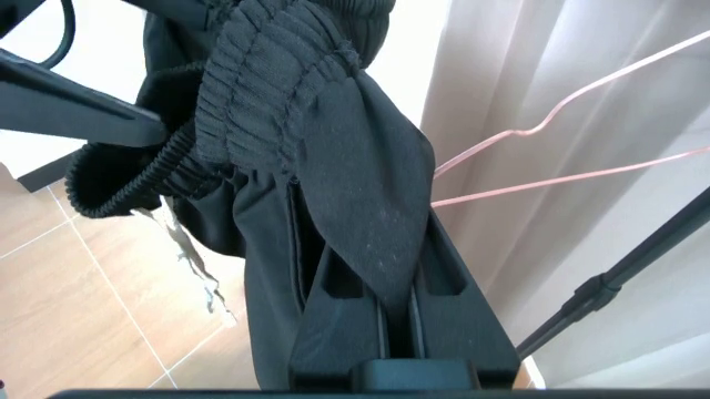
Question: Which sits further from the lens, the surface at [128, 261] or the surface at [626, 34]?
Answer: the surface at [128, 261]

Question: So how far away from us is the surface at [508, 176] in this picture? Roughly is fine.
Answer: approximately 733 millimeters

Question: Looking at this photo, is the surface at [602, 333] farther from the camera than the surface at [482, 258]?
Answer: no

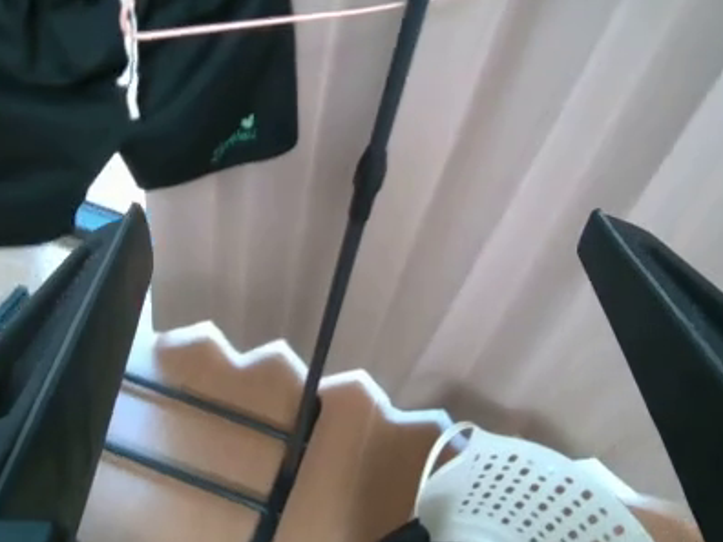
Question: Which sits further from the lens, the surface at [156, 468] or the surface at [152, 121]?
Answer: the surface at [156, 468]

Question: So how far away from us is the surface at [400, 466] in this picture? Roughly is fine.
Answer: approximately 1311 millimeters

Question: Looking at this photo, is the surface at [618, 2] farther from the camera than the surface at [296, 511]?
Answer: no

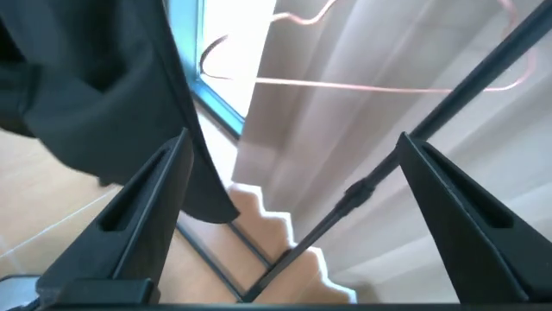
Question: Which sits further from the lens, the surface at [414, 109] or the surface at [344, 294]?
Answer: the surface at [344, 294]

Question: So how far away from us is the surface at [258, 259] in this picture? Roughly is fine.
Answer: approximately 1144 millimeters

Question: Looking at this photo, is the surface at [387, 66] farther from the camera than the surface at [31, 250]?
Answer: no

